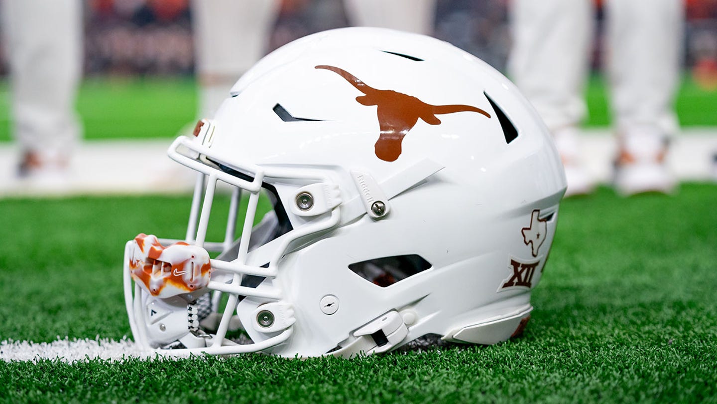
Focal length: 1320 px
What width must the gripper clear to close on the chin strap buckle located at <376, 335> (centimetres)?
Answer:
3 centimetres
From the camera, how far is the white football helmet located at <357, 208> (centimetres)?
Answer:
105 centimetres
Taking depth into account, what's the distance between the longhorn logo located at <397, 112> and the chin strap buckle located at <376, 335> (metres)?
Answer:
0.18 metres
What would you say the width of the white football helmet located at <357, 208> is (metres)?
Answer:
0.26 metres
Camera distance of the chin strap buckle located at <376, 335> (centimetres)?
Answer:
108 centimetres
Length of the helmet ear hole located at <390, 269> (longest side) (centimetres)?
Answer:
6 centimetres
